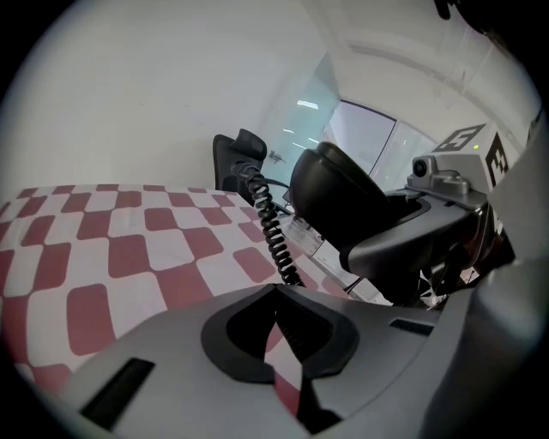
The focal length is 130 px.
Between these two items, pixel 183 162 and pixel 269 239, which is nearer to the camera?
pixel 269 239

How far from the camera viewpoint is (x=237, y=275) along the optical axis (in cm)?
21.4

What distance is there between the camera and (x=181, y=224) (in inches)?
9.70

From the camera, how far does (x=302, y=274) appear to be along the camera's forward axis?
29.3cm

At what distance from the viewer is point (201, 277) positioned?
0.177m

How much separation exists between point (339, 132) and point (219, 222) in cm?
308.5

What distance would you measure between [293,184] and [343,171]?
0.115 feet

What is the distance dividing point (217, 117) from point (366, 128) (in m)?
2.335

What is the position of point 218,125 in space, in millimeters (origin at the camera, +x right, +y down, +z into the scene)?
(-402, -687, 772)

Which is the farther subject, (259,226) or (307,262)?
(259,226)

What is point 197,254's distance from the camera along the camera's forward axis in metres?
0.210

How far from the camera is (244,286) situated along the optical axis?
0.201 m

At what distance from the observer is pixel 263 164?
1.280 meters

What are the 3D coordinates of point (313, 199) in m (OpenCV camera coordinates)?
(0.026, -0.014, 0.083)

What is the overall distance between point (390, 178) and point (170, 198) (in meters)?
2.112

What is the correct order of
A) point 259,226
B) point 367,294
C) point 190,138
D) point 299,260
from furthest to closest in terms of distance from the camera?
point 367,294 → point 190,138 → point 259,226 → point 299,260

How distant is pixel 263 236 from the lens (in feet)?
1.194

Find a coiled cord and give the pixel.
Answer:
(270, 232)
